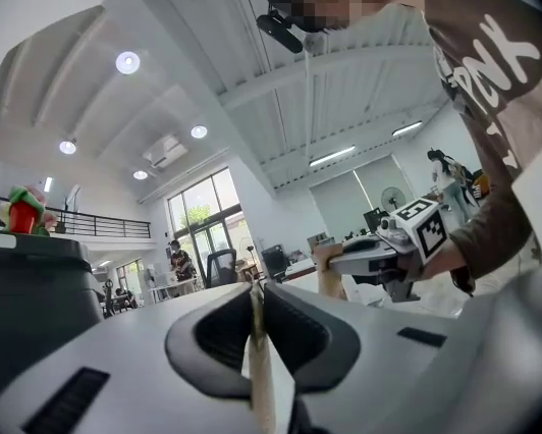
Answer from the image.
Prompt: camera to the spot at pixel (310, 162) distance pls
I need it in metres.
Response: ~3.522 metres.

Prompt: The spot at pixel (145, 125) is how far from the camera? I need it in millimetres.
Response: ~3683 millimetres.

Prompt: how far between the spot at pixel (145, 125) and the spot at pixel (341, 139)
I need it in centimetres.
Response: ~603.5 centimetres.

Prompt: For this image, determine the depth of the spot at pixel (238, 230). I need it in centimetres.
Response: ~526.0 centimetres.

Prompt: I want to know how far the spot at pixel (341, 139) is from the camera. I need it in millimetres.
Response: ~3218 millimetres.

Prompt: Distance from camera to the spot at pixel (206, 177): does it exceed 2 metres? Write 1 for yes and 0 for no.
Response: 1

